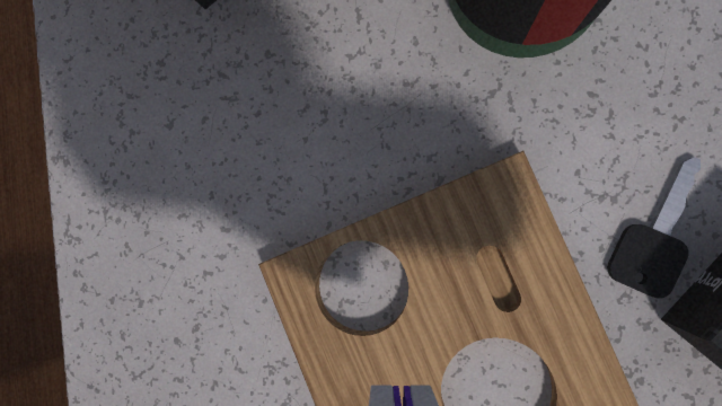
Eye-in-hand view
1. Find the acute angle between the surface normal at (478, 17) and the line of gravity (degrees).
90
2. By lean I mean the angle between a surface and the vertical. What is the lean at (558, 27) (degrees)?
0
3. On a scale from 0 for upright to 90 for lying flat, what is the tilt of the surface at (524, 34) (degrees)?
0
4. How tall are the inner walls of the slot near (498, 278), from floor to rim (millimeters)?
7
